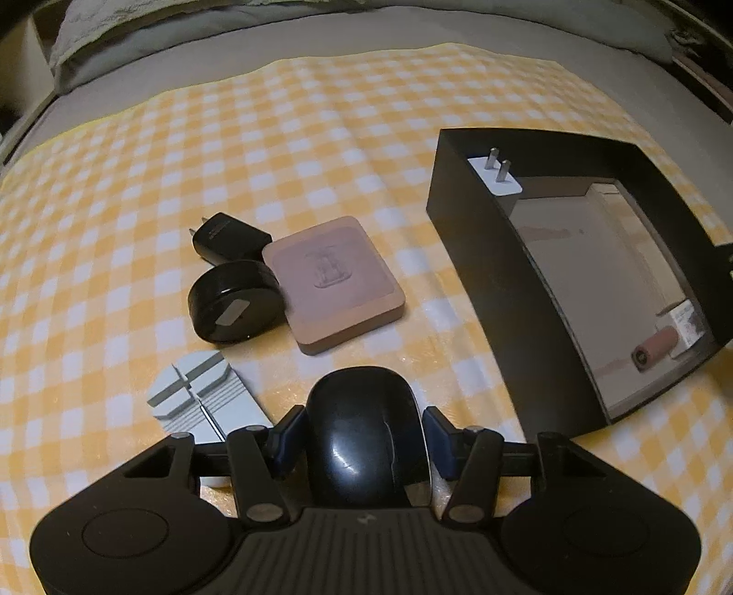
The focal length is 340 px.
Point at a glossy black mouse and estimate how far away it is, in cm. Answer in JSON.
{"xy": [361, 412], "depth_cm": 13.2}
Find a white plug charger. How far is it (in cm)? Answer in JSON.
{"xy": [496, 176], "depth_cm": 17.9}
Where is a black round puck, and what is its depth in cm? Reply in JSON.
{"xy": [233, 301], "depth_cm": 15.5}
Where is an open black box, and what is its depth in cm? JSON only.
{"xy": [476, 238], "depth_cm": 17.0}
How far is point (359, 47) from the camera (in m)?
0.379
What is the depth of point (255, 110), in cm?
29.3
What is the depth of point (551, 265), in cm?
20.9
